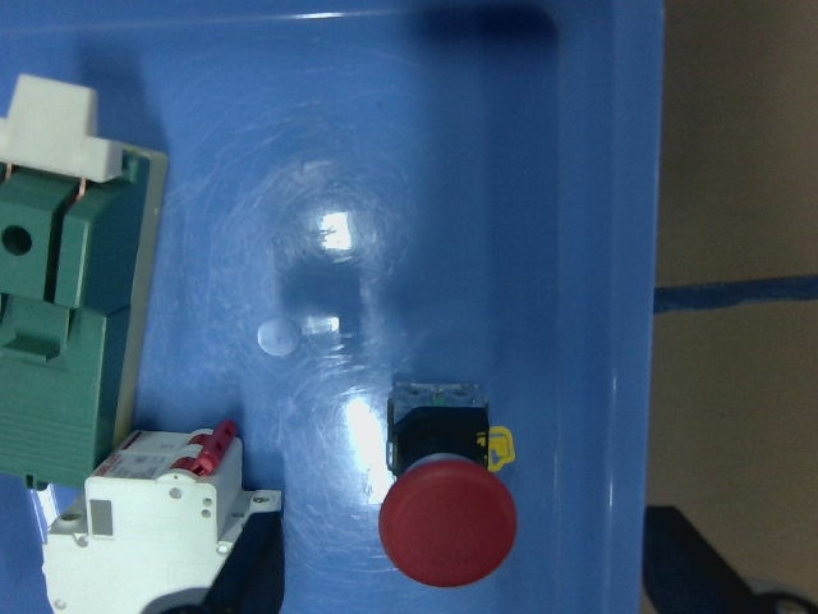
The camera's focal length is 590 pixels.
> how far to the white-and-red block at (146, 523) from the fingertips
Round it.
10 centimetres
